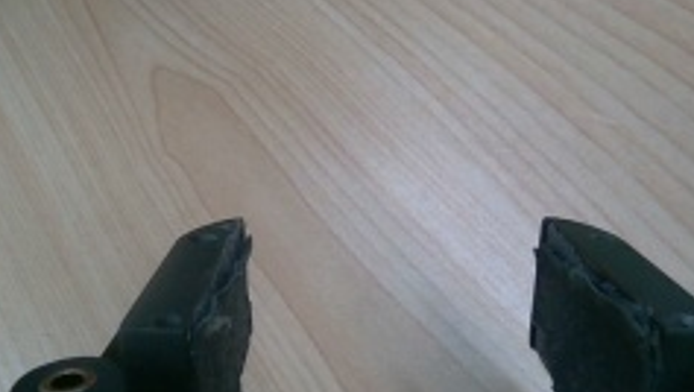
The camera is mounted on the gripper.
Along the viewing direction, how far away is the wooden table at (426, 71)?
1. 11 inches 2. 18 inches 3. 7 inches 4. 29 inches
3.
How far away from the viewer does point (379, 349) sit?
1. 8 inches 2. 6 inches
2.
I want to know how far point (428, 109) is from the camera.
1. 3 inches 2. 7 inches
2.
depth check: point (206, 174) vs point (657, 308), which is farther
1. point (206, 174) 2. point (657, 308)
1.
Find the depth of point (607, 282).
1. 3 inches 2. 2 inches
1.
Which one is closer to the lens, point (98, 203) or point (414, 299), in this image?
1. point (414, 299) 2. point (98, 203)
1.
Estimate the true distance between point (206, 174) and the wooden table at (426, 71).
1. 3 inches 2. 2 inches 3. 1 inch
1.
